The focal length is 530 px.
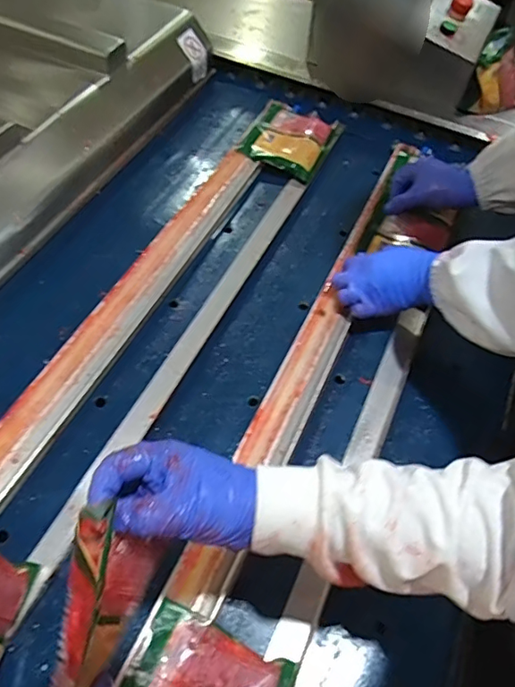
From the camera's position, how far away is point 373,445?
0.596 meters

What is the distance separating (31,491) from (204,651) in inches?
9.21

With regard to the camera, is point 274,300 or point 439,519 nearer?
point 439,519

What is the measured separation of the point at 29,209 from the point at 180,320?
25.1 cm

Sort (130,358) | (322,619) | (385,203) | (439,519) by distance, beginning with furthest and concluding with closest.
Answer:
(385,203)
(130,358)
(322,619)
(439,519)

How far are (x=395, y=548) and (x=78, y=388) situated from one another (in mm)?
391

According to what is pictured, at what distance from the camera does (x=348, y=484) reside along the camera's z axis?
356mm

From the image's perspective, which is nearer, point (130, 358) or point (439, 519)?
point (439, 519)

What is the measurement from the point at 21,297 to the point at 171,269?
0.204 m

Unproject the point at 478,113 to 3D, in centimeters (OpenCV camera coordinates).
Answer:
(39.2, -40.7, 93.5)

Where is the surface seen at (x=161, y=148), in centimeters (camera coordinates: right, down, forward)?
(-16.1, -32.6, 88.3)

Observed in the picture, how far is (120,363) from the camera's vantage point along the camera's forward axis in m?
0.622

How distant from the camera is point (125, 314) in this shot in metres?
0.644

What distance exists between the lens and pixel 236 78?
3.379 ft

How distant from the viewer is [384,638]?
489mm

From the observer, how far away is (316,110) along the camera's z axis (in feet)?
3.220

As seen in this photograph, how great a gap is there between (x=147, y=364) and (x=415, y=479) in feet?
1.224

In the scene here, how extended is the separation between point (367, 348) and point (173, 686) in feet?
1.378

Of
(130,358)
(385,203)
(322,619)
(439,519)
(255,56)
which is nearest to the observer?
(439,519)

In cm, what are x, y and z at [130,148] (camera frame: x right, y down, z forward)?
(-20.2, -31.0, 84.3)

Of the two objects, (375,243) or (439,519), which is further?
(375,243)

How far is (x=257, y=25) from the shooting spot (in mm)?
1077

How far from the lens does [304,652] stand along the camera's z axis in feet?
1.546
